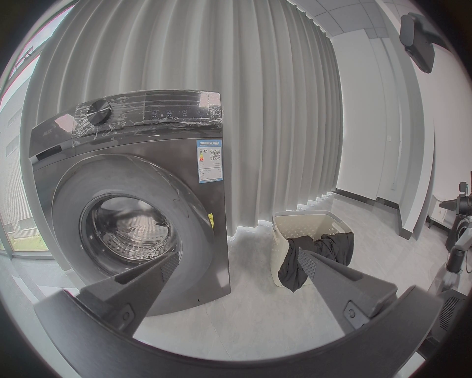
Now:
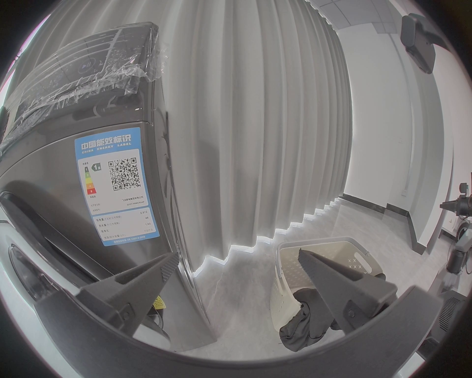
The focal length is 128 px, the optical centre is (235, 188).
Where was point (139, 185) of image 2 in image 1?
[219, 159]
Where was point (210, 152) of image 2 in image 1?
[225, 151]
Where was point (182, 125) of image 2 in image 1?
hidden
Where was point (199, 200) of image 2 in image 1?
hidden
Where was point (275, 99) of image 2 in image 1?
[271, 110]
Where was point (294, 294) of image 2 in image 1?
[285, 238]
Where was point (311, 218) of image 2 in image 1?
[304, 207]
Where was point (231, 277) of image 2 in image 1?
[238, 249]
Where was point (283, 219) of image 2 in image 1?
[280, 206]
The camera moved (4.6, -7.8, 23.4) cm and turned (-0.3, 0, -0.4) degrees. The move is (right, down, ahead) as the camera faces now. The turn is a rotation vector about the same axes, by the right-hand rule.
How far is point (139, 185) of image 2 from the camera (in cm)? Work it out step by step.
In image 1: (219, 159)
Lens distortion: too large to triangulate
Depth by eye ≈ 10.0 cm
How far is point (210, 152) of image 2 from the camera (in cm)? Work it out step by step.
In image 1: (225, 151)
Lens distortion: small
Corrected for the turn = (225, 151) rotated by (0.3, 0, 0.4) degrees = (225, 150)
Parallax in x = 225 - 210 = 15 px
Pixels from centre = 225 - 235 = -10 px
Depth = (focal length · move right - pixels from centre · move ahead) / parallax = (128 · 4.6 - (-10) · 23.4) / 15 = (588.8 - (-234)) / 15 = 822.8 / 15 = 54.9 cm
